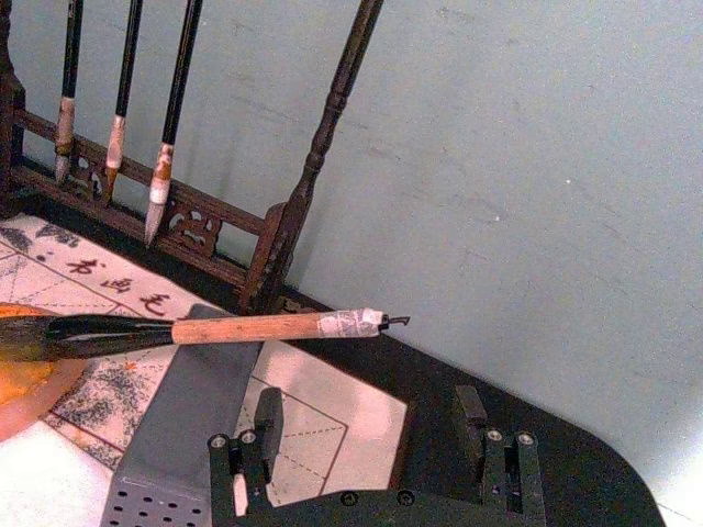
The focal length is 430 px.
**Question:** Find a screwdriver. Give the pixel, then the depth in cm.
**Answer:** Not in view

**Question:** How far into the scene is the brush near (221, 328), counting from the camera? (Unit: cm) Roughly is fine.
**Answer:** 23 cm

